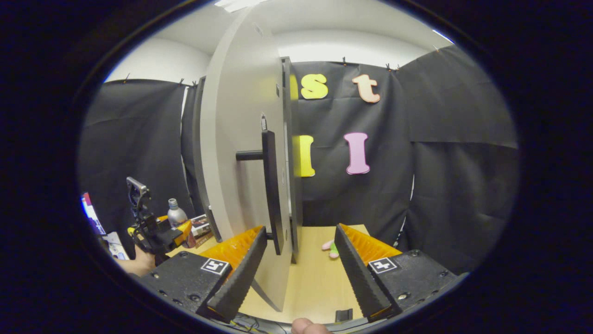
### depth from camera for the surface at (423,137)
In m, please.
0.668m, roughly.

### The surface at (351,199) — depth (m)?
Maybe 0.891m.

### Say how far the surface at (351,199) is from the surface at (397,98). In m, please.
0.875m

